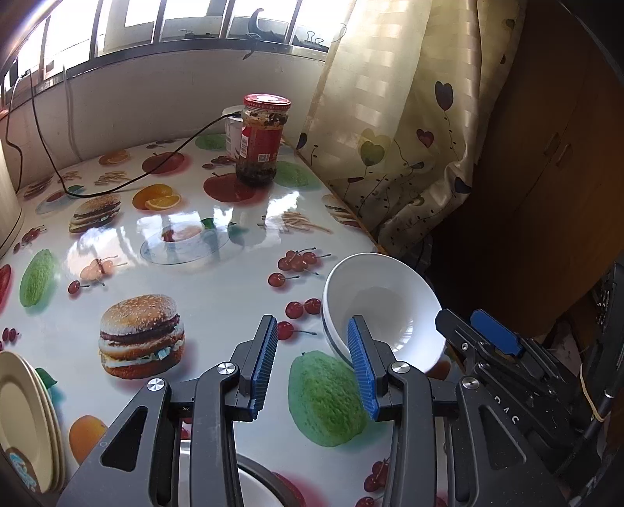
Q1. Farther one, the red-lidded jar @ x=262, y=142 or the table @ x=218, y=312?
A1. The red-lidded jar

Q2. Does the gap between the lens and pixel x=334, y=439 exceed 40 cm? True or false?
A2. False

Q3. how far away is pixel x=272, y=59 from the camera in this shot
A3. 37.4 cm

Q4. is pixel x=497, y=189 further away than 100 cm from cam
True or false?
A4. False

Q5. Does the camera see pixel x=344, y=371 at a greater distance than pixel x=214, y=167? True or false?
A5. False

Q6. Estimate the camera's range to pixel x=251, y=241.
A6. 28.0 cm

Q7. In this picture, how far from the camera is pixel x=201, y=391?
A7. 6.3 cm

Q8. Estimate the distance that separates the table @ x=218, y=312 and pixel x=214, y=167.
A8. 26.9 cm

